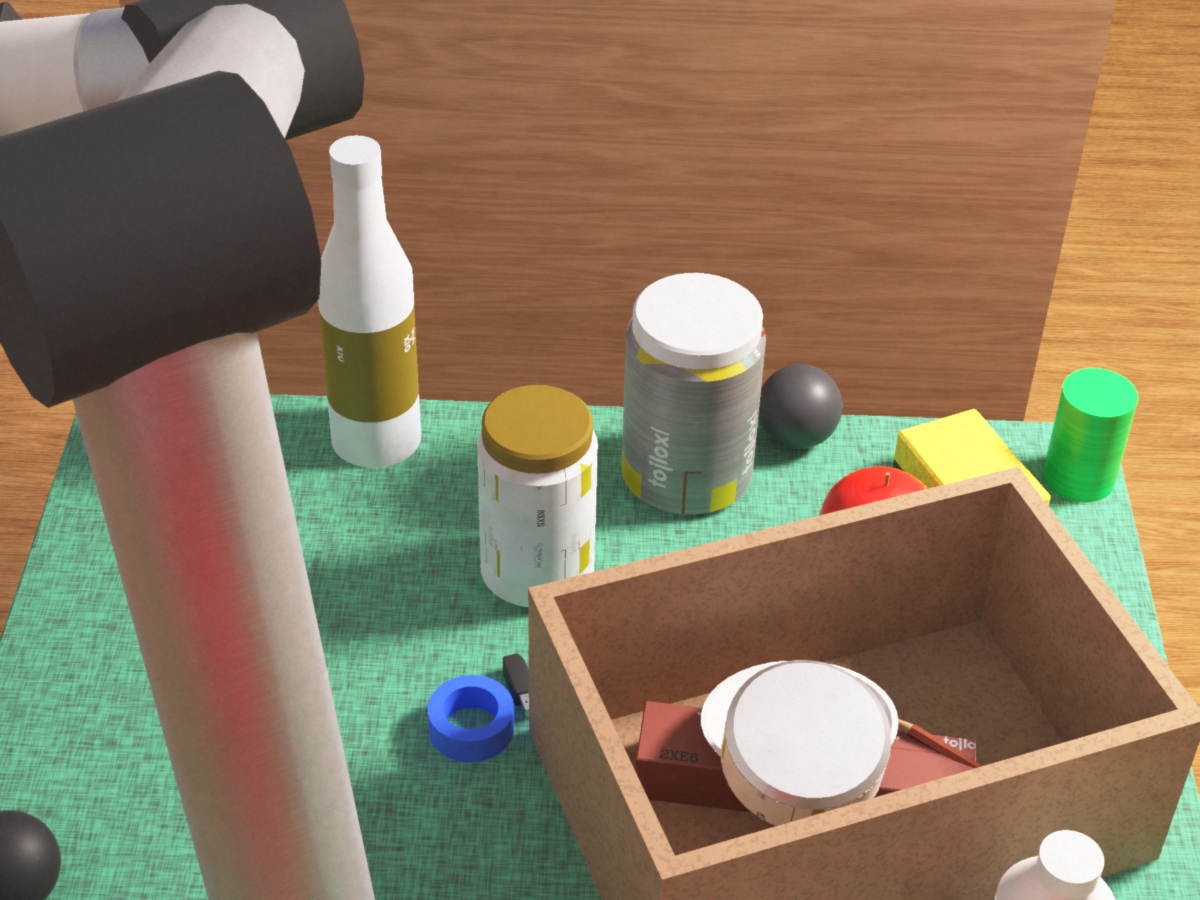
the ball located at [800, 406]/the point at [641, 850] farther from lens: The ball located at [800, 406].
further back: the can located at [804, 741] or the bottle located at [367, 318]: The bottle.
the point at [783, 670] distance to camera: 3.4 feet.
closer one (the point at [811, 206], the point at [923, 605]): The point at [923, 605].
depth of the cylinder located at [1089, 434]: 4.2 feet.
depth reading for the point at [898, 733]: 3.7 feet.
true distance the bottle located at [367, 318] to the cylinder located at [1089, 434]: 1.5 feet.
distance camera to the point at [268, 574]: 2.2 feet.
